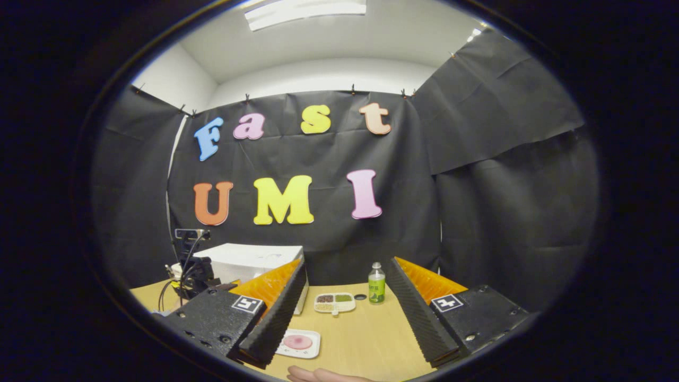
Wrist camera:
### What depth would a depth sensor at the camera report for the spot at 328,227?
89.3 cm.

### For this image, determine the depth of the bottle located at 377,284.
52.6 cm.

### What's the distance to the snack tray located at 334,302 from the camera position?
56.4 cm.

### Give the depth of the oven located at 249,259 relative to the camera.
50.6 cm.

